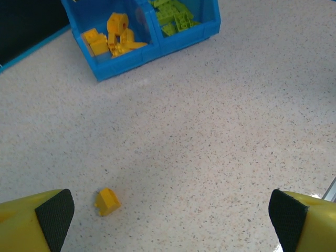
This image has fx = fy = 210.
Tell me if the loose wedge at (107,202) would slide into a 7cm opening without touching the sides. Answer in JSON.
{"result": true}

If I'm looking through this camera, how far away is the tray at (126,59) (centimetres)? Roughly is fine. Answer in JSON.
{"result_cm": 43}

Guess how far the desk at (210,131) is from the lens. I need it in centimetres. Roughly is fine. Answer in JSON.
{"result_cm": 39}

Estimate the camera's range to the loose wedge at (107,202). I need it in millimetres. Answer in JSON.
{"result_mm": 318}

